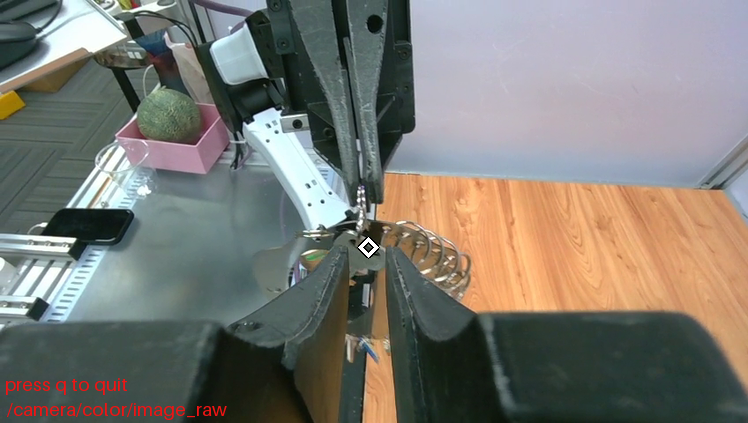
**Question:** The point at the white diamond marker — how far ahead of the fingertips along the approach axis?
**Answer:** ~0.010 m.

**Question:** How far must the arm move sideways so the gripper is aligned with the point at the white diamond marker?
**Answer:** 0.005 m right.

